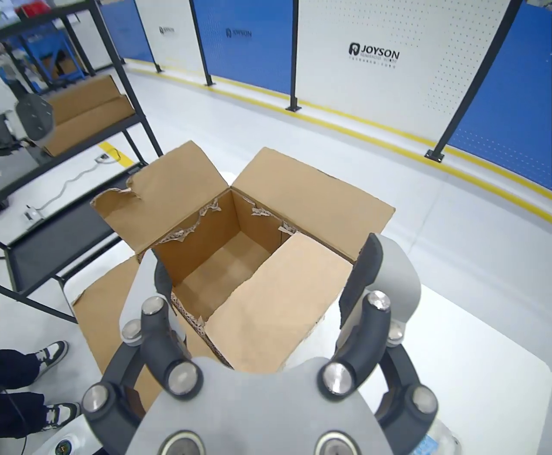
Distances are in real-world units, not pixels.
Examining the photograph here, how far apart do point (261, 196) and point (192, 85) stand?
3.197 meters

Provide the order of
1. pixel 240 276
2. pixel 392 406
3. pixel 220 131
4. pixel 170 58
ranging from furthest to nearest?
1. pixel 170 58
2. pixel 220 131
3. pixel 240 276
4. pixel 392 406

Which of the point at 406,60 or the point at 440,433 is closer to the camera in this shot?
the point at 440,433

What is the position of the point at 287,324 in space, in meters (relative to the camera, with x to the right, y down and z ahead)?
(0.021, 0.133, 0.291)

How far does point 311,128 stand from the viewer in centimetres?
202.4

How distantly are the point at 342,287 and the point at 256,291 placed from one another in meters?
0.127

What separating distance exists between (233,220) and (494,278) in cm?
145.6

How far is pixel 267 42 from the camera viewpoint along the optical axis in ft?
6.315

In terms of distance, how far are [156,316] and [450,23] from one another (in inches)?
82.35

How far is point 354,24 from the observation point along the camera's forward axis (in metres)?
1.480

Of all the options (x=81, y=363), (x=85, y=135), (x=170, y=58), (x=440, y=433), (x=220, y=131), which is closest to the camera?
(x=440, y=433)

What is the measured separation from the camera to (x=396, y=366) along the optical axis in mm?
73

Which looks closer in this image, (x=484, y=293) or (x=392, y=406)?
(x=392, y=406)

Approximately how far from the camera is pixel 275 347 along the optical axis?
10.76 inches

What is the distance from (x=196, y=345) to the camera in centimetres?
27.3

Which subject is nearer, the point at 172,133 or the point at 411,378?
the point at 411,378

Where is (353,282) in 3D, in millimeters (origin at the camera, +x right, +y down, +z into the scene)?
(36, 25, 94)

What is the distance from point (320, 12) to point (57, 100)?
1.979m

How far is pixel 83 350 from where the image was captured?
2.956ft

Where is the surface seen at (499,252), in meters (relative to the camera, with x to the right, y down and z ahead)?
(1.354, 0.136, 1.161)

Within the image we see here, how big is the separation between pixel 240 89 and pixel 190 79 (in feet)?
2.748

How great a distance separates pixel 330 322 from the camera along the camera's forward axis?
0.432m

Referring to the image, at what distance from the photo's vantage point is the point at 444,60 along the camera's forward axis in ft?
4.263
